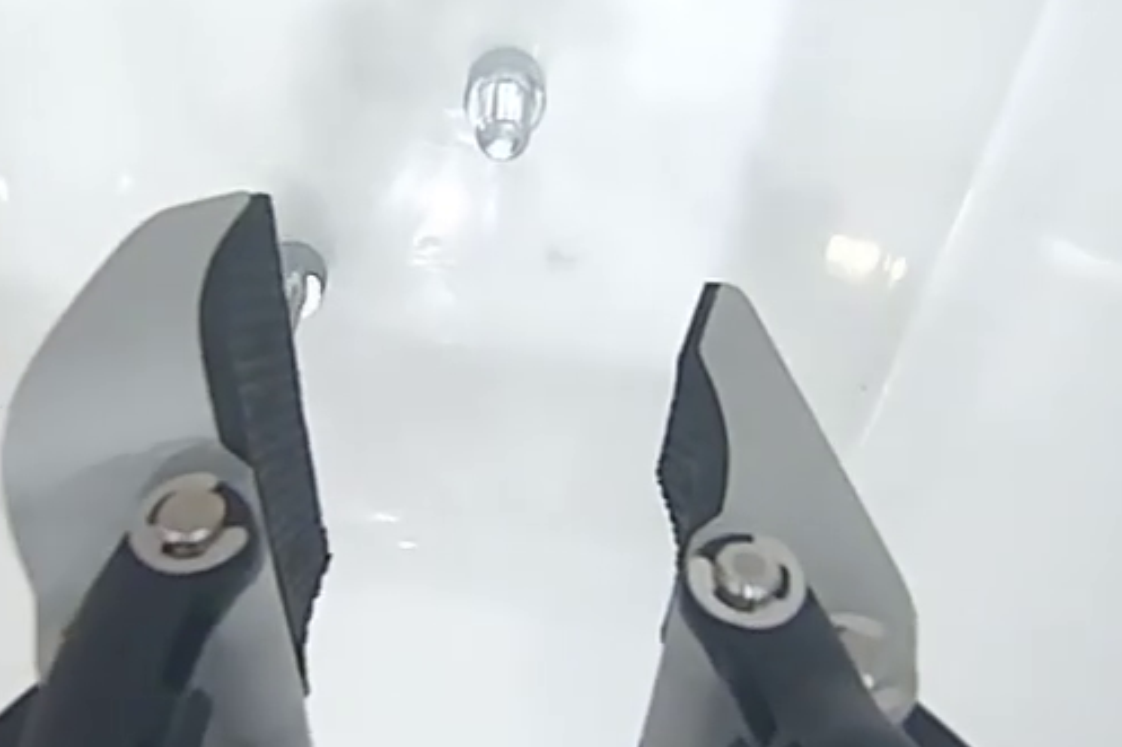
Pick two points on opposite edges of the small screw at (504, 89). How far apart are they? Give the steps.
Actual size ≈ 1.9 cm
Endpoints: (504, 46), (504, 161)
Apparent size = 161 - 46 = 115 px
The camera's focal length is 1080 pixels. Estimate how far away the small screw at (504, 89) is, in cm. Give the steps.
Distance = focal length × actual size / apparent size = 1080 × 1.9 / 115 = 17.8 cm
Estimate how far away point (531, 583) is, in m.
0.238
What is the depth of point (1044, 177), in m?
0.174
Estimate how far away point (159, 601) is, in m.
0.086
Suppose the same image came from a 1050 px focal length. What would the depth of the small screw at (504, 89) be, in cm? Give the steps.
Distance = focal length × actual size / apparent size = 1050 × 1.9 / 115 = 17.3 cm
